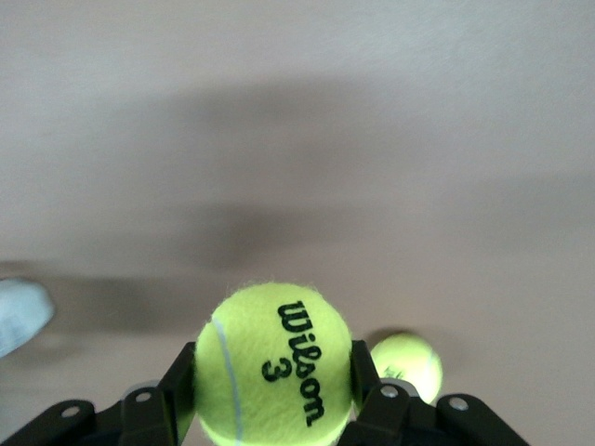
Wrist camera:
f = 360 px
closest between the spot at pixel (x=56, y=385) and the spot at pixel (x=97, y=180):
spot at pixel (x=97, y=180)
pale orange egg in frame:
N
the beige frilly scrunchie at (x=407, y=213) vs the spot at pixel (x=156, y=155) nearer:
No beige frilly scrunchie in this image
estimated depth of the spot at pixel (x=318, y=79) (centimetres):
28.3
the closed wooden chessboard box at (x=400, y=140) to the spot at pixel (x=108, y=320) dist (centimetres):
Not in this picture
